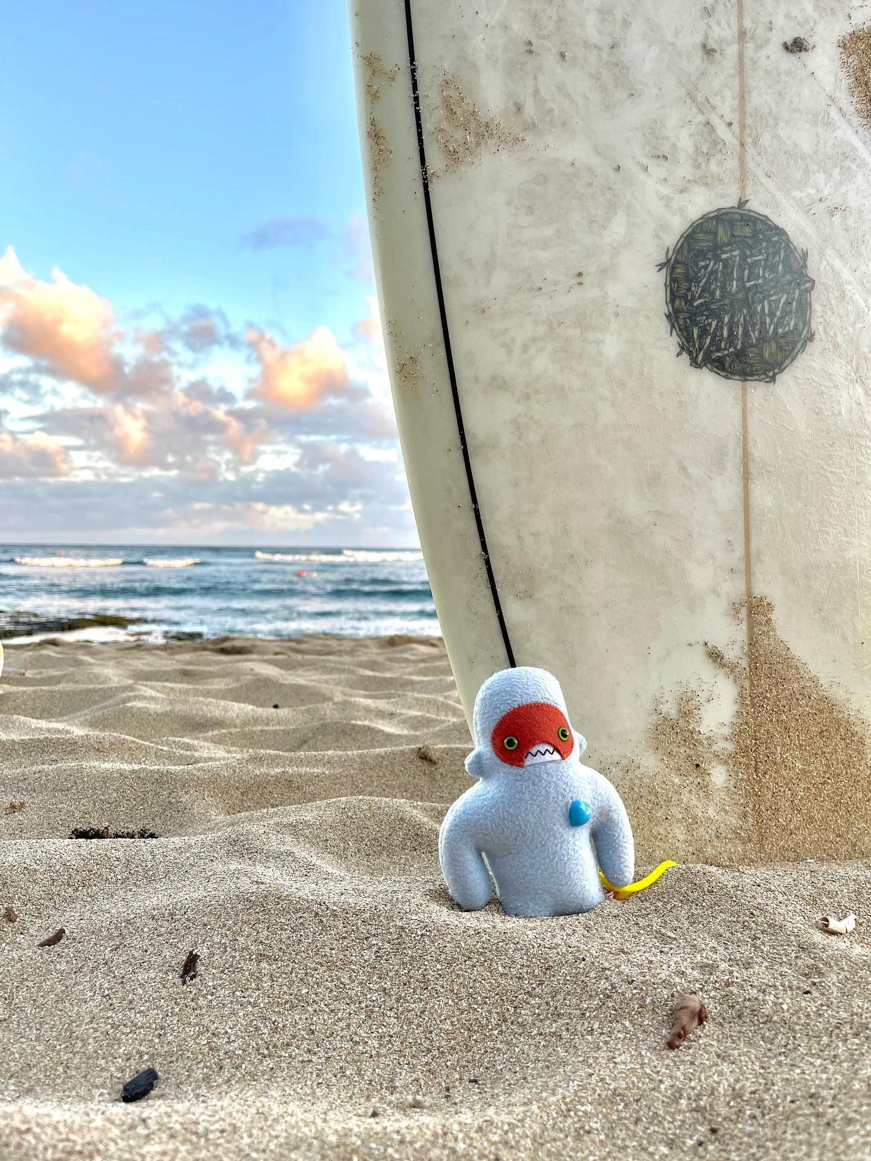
Depth of the surface at (395, 209) from the viewer? I need it in cm. Return JSON. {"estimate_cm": 78.3}
Depth of the light blue yeti plush from the viewer? I need it in cm. Return JSON. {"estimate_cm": 66.9}
Depth of the surface at (725, 572) from the viewer? I need it in cm. Return JSON. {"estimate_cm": 77.1}
Depth of the surface at (437, 463) from the viewer? I need it in cm. Return JSON. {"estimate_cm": 78.7}
